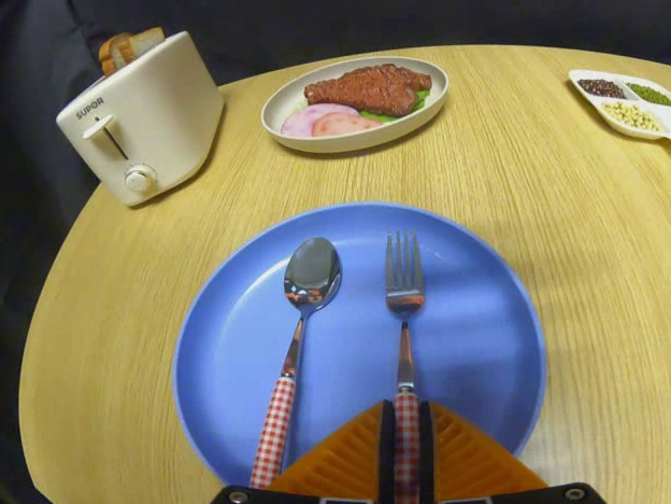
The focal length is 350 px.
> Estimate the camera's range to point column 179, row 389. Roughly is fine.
about 17 centimeters
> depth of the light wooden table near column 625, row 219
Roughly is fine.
about 19 centimeters
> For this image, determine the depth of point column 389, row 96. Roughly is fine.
about 32 centimeters
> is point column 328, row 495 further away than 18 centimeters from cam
no
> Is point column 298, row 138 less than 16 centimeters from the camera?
no
